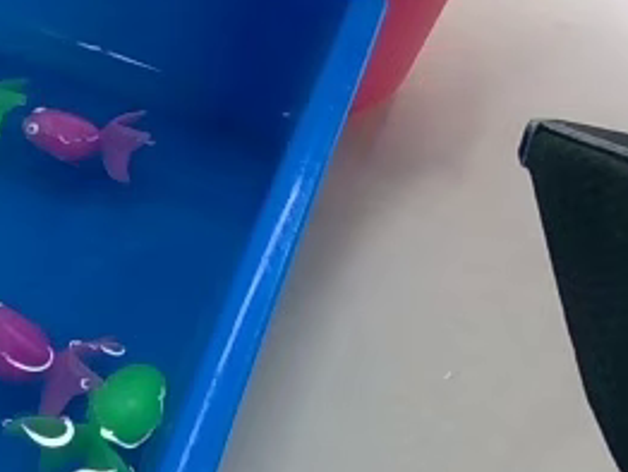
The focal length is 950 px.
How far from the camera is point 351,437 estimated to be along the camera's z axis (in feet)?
0.904

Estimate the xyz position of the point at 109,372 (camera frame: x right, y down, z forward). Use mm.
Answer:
(-56, 37, 252)

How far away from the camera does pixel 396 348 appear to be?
0.302 m

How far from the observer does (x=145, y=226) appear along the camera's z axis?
28.8cm

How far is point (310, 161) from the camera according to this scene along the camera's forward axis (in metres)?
0.230

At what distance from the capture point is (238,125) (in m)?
0.322

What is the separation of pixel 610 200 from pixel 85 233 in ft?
0.696

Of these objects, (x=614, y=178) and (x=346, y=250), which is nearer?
(x=614, y=178)

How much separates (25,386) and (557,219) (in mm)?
179

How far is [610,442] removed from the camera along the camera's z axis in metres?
0.092

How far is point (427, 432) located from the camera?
286mm

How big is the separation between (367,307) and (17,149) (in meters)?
0.123

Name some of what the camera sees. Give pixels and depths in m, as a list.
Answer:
- pink fish [87,137]: 0.288 m
- green fish [111,415]: 0.239 m

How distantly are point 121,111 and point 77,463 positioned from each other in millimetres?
129

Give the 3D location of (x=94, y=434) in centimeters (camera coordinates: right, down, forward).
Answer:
(-5.6, 5.1, 23.7)

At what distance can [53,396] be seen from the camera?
0.794ft

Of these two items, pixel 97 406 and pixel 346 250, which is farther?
pixel 346 250
